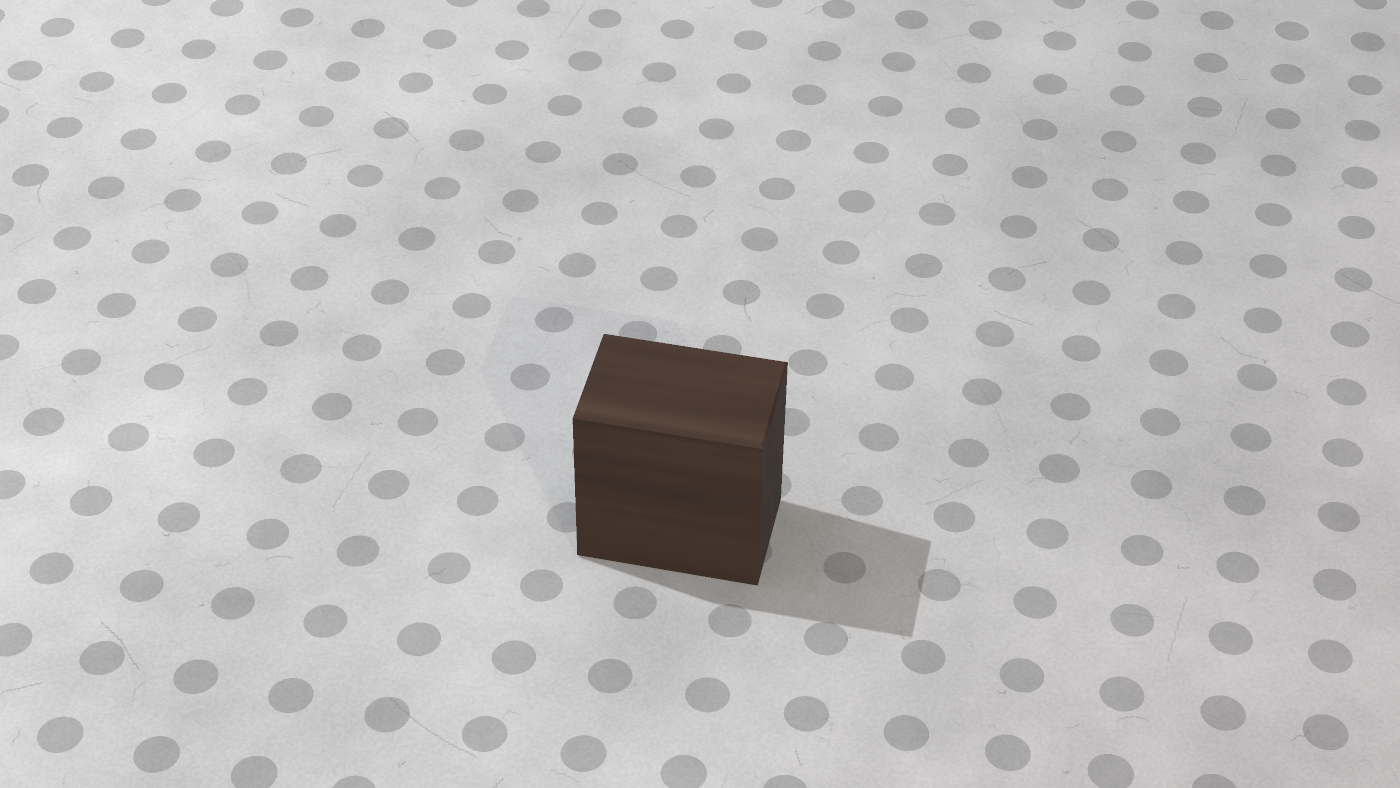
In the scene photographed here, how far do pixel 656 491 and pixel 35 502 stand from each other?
5.83 inches

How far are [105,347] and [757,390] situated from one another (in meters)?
0.176

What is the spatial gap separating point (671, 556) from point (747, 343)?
0.080m

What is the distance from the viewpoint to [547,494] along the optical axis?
561 mm

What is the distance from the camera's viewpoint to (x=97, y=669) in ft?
1.711

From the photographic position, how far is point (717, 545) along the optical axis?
535mm

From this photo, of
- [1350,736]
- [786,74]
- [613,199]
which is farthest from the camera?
[786,74]

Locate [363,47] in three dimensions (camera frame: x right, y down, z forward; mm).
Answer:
(-97, -100, 690)

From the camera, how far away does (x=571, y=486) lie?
56.3cm

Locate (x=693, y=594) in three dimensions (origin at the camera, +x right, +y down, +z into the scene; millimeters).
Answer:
(-1, 45, 539)

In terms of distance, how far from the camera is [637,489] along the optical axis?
0.528m

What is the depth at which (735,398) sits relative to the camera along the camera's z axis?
52.1 cm

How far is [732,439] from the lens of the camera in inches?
20.16

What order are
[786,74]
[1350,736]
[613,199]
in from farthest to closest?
[786,74] > [613,199] > [1350,736]

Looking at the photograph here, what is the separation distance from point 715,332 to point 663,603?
0.300 ft

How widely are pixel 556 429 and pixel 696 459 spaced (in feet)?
0.226

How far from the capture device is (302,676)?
52.1 cm

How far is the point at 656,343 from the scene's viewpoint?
0.534 m

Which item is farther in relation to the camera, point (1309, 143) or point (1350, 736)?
point (1309, 143)

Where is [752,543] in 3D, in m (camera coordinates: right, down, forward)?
(0.012, 0.033, 0.532)

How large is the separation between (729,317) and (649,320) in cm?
2.0

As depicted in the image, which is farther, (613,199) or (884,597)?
(613,199)

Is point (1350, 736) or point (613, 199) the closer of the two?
point (1350, 736)
